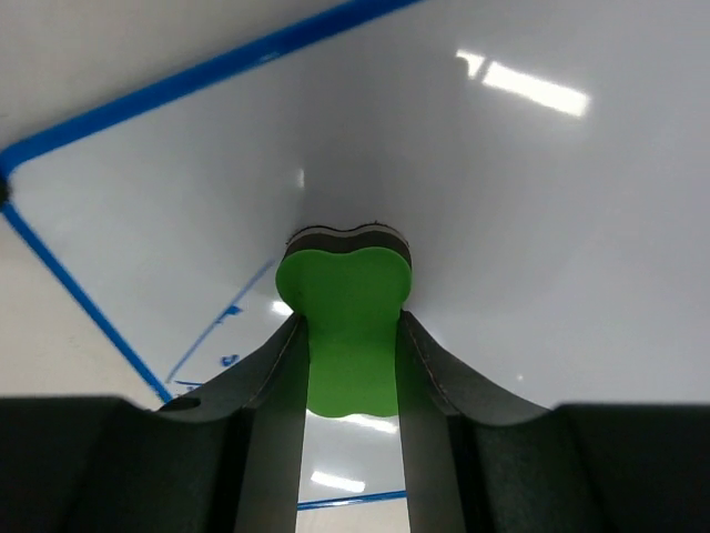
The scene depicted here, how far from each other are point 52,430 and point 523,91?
12.3 centimetres

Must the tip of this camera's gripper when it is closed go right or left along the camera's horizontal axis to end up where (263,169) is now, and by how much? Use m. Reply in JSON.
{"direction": "left", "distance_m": 0.027}

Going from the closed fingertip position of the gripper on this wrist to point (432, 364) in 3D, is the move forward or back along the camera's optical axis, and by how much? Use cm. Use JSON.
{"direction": "back", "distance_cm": 5.2}

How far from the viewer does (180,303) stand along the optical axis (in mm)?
164

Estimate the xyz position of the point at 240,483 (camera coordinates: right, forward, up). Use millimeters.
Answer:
(-16, 61, -30)

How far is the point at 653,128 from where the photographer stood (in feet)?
0.39

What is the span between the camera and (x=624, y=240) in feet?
0.45

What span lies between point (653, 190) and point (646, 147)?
14 mm

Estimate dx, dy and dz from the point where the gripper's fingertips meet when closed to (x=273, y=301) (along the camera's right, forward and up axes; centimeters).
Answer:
(-2.9, 1.1, 0.7)

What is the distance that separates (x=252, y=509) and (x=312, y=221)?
0.295 feet

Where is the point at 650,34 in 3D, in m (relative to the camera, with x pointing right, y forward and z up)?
(0.073, 0.107, 0.059)

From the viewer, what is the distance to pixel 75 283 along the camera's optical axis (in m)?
0.16

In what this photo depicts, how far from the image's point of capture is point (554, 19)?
0.348 feet

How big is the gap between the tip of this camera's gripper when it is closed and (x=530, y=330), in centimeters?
6.7

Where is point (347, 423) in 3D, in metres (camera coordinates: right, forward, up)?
(-0.004, 0.195, -0.068)

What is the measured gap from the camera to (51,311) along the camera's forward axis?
0.562ft

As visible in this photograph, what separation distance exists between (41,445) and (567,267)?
0.481 feet

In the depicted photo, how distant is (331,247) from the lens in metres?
0.13

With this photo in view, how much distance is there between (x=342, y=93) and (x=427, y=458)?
0.309ft

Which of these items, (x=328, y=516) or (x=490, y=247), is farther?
(x=328, y=516)

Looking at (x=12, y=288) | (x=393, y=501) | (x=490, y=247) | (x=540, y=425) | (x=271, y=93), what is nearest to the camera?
(x=540, y=425)

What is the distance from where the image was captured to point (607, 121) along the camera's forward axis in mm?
118

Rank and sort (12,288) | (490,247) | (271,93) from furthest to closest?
(12,288) > (490,247) > (271,93)

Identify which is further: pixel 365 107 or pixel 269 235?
pixel 269 235

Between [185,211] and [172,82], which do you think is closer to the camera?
[172,82]

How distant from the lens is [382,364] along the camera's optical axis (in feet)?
0.48

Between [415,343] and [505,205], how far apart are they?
54 mm
